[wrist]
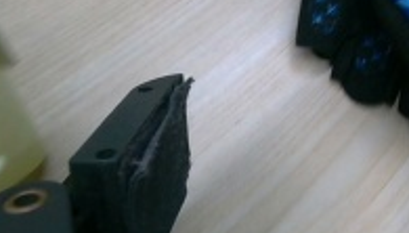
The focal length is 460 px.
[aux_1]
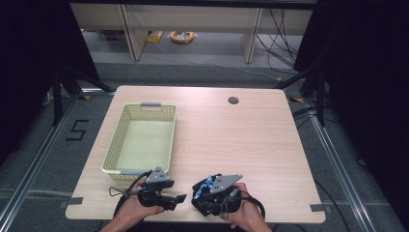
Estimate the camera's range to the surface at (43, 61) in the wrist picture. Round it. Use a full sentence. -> The z-distance from the camera to the surface at (43, 61) in the wrist picture is 16 centimetres.
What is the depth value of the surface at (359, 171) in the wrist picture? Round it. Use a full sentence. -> The surface at (359, 171) in the wrist picture is at a depth of 15 centimetres.
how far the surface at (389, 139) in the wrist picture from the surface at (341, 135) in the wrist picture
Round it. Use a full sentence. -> A string stretched from the surface at (389, 139) in the wrist picture to the surface at (341, 135) in the wrist picture would measure 2 centimetres.
